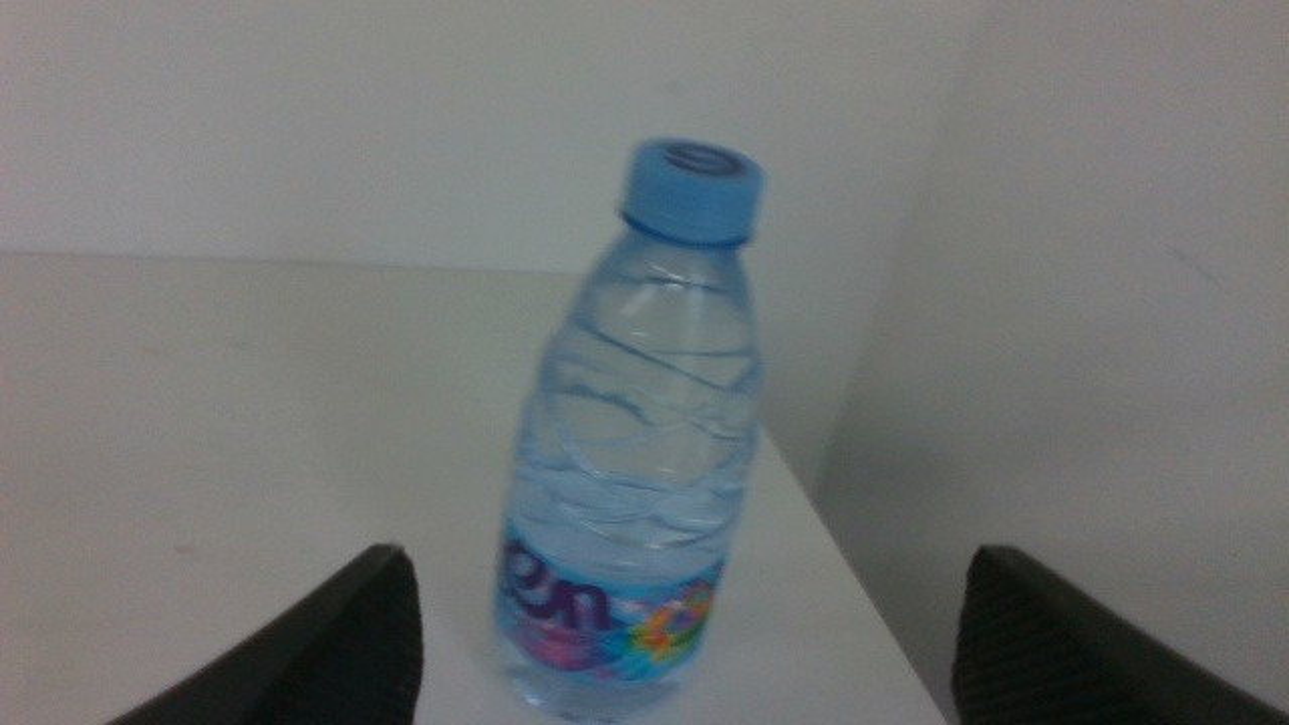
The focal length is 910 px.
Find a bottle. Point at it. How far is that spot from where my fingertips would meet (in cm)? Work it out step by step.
Where the fingertips would meet: at (688, 613), depth ≈ 11.9 cm
Bottle: at (637, 423), depth ≈ 21.9 cm
Forward = object depth - fingertip depth = 21.9 - 11.9 = 10.0 cm
Right of the fingertips ≈ -0.6 cm
Down from the fingertips ≈ -1.8 cm
Total distance = √(forward² + right² + down²) = √(10.0² + (-0.6)² + (-1.8)²) = 10.2 cm
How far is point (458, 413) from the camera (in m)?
0.393
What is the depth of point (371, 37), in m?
0.438
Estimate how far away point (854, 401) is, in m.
0.625
